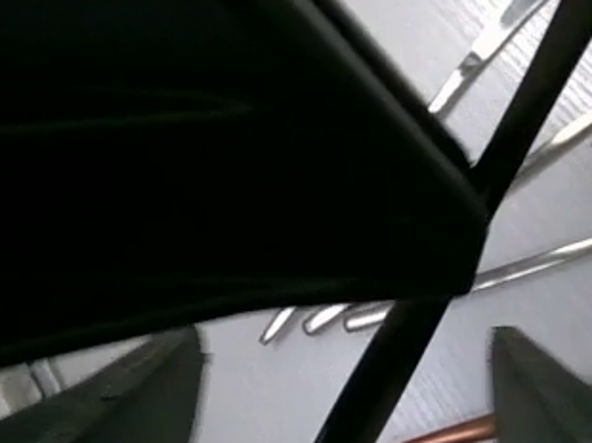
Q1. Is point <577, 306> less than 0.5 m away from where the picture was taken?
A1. Yes

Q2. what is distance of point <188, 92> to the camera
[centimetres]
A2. I'd estimate 7.0 cm.

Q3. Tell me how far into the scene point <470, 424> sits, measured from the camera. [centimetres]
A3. About 25.8 cm.

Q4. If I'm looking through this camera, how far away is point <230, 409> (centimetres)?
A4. The camera is 31.8 cm from point <230, 409>.

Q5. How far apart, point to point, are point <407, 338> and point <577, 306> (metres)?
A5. Looks like 0.157 m.

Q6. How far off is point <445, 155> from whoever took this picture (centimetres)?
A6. About 8.2 cm.

